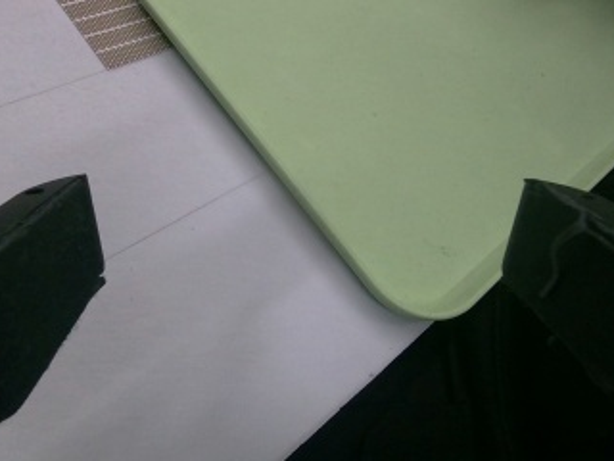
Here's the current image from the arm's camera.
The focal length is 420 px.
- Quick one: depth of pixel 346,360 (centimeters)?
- Somewhere near 18 cm.
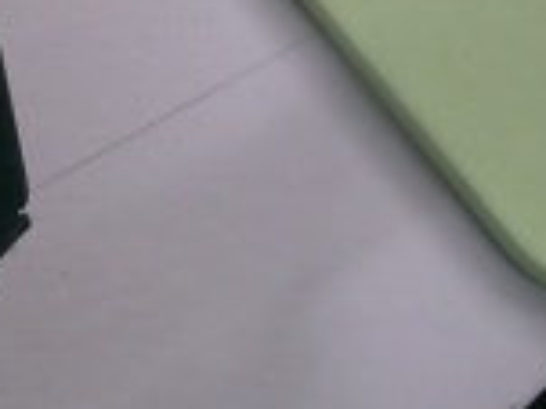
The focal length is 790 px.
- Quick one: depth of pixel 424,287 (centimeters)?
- Somewhere near 19 cm.
